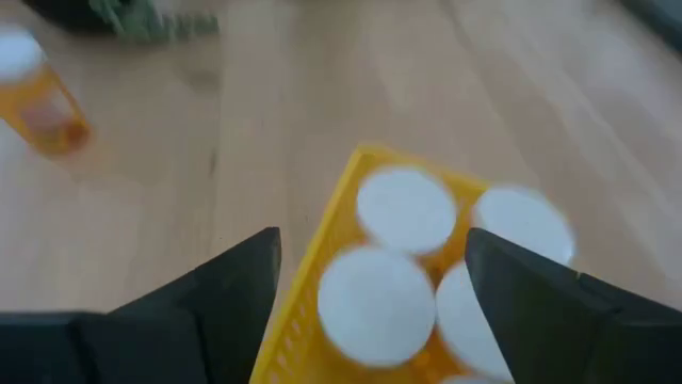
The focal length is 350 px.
Which way, closer to the camera or farther from it, must the white cap near (375, 293) be carried to arrive at the bottle near (41, 112)? Answer: farther
is the white cap near (375, 293) left or right of the bottle near (41, 112) in this picture? Answer: right
Starting at the white cap near (375, 293) in the picture, would you move down or up to reach the bottle near (41, 112)? Answer: up
